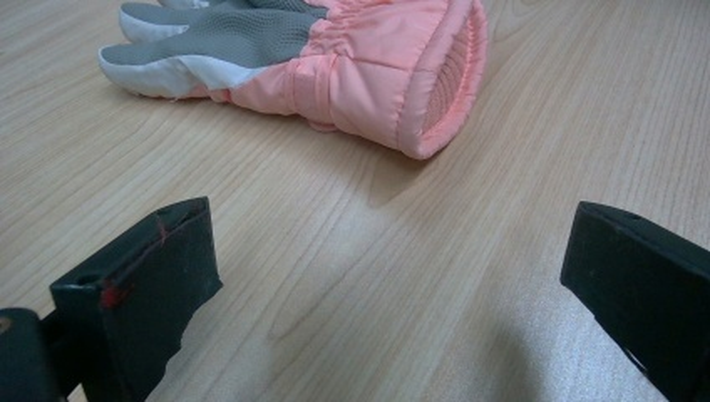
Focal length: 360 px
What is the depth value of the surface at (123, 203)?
I'd estimate 15.2 centimetres.

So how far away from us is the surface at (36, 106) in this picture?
The depth is 20.2 centimetres.

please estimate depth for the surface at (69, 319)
I'd say 5.3 centimetres.

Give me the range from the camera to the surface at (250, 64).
The depth is 16.2 centimetres.

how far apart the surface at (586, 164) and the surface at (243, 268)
Close to 13.7 centimetres.

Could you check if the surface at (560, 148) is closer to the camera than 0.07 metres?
No.

